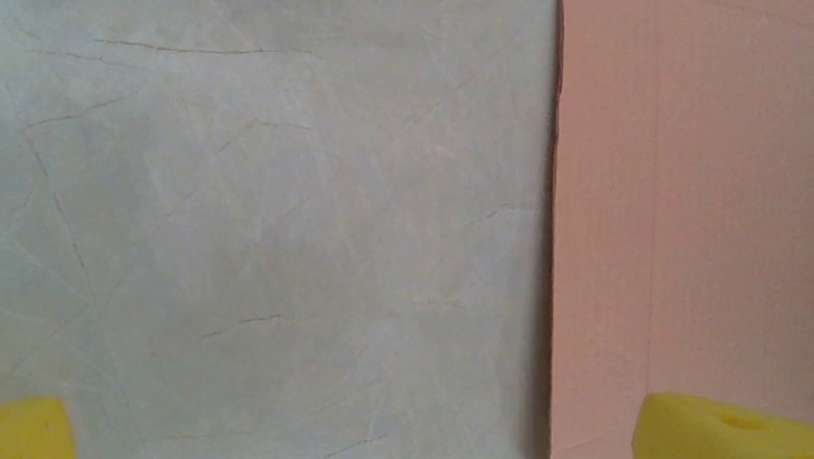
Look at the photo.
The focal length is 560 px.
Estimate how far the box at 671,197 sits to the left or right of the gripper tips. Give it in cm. right 10.3 cm
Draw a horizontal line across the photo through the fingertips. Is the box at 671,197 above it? yes
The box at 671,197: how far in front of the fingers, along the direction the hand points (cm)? about 9.4 cm
